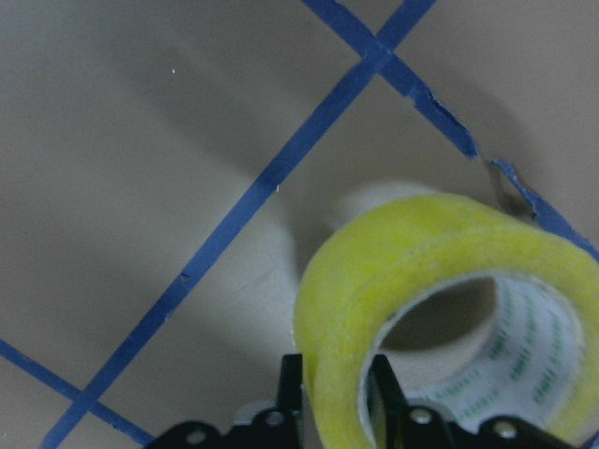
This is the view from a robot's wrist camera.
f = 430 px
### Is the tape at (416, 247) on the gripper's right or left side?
Right

